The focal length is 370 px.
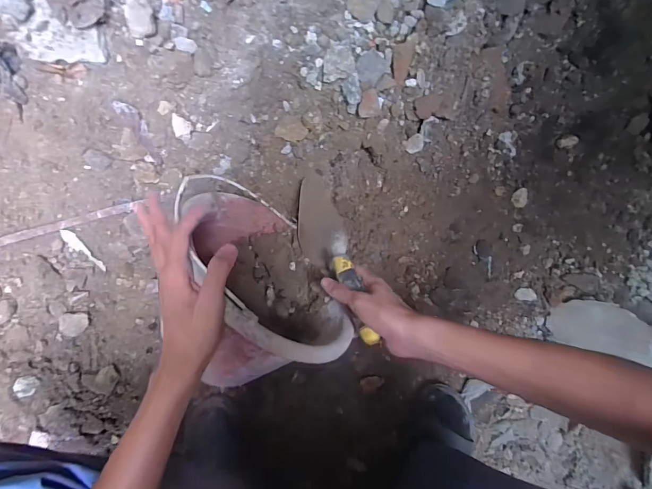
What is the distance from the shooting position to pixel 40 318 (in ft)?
1.87

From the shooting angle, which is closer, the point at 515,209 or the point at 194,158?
the point at 194,158

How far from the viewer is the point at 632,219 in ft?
2.27

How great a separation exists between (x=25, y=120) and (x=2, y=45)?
0.10 meters

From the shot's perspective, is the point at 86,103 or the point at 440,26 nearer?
the point at 86,103

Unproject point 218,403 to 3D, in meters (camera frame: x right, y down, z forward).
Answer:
(-0.167, 0.246, 0.580)

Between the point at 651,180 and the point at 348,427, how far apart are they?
2.347 ft

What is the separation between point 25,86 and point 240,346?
45.4 centimetres

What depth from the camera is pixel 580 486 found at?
61.1 cm

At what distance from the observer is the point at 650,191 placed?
0.69 metres

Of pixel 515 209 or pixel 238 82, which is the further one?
pixel 515 209

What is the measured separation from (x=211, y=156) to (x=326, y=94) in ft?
0.67

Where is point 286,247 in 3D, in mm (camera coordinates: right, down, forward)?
(-57, 4, 539)

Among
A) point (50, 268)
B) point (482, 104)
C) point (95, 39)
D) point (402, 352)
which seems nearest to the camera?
point (402, 352)

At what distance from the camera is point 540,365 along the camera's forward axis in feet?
1.13

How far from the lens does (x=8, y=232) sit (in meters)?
0.55

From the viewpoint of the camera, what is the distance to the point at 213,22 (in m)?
0.55

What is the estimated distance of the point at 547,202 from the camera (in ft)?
2.32

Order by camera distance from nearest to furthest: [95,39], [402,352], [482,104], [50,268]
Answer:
[402,352] → [95,39] → [50,268] → [482,104]

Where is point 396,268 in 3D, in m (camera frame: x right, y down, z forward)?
(0.119, 0.040, 0.630)

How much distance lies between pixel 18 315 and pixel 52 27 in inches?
16.24

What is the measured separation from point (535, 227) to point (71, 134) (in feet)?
2.53

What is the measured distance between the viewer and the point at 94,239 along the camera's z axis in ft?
1.86
